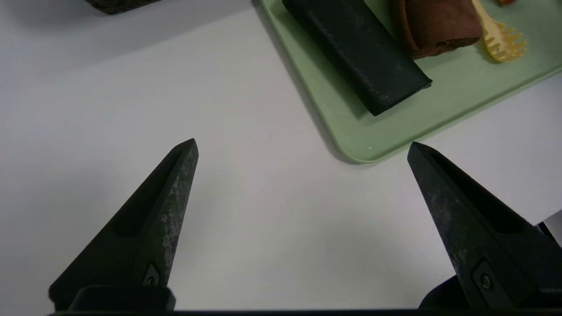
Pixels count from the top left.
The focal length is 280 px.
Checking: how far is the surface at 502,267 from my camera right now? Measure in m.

0.070 m.

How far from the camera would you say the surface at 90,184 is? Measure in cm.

27.6 cm.

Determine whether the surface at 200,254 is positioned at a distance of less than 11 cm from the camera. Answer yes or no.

No.

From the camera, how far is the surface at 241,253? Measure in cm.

27.7 cm.

